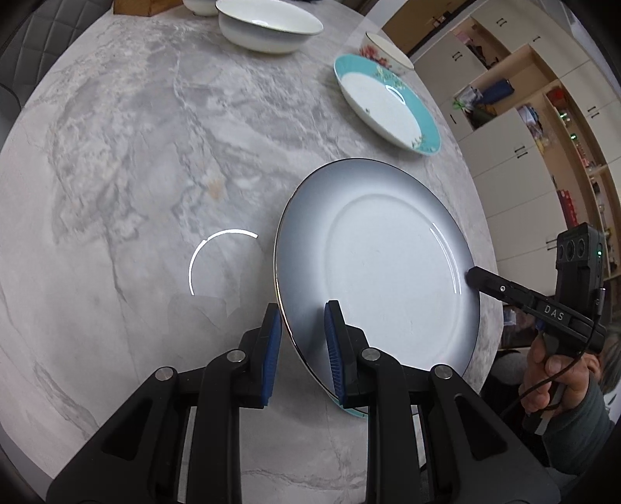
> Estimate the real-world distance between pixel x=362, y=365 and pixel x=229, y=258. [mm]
roughly 127 mm
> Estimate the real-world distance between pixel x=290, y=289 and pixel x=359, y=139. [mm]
roughly 225 mm
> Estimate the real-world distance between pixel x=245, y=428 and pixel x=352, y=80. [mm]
roughly 444 mm
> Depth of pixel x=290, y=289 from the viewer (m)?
Maybe 0.128 m.
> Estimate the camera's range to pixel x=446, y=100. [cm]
The depth is 202.0 cm.
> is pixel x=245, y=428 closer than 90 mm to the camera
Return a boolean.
false
